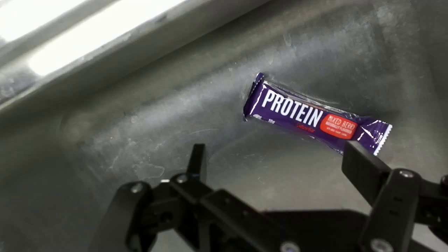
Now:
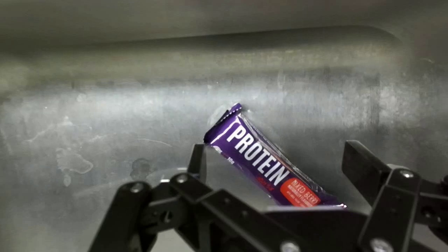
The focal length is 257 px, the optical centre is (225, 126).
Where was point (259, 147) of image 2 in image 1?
[290, 101]
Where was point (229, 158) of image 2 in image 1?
[269, 120]
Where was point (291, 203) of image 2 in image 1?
[333, 135]
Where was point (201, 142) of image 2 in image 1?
[242, 116]
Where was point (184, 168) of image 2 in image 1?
[236, 142]
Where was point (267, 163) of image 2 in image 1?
[302, 112]
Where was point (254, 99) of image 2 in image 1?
[271, 63]
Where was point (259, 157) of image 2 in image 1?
[293, 109]
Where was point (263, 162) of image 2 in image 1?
[298, 112]
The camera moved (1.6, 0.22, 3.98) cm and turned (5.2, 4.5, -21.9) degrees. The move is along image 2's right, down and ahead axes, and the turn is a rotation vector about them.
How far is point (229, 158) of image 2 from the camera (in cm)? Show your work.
In image 1: (269, 120)
Lens distortion: small
With the camera's turn undone = (269, 120) rotated by (-5.2, -4.5, 21.9) degrees = (244, 156)
Disparity in x = 244 − 229 = 15 px
Pixels from centre = 244 − 225 = 19 px
Depth = (focal length × move right − pixels from centre × move ahead) / disparity = (257 × 1.6 − 19 × 3.98) / 15 = (411.2 − 75.62) / 15 = 335.58 / 15 = 22.4 cm
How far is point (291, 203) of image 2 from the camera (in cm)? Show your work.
In image 1: (333, 135)
Lens distortion: small
With the camera's turn undone = (333, 135) rotated by (-5.2, -4.5, 21.9) degrees = (297, 193)
Disparity in y = 193 − 203 = -10 px
Pixels from centre = 193 − 126 = 67 px
Depth = (focal length × move down − pixels from centre × move ahead) / disparity = (257 × 0.22 − 67 × 3.98) / (-10) = (56.54 − 266.66) / (-10) = -210.12 / (-10) = 21.0 cm
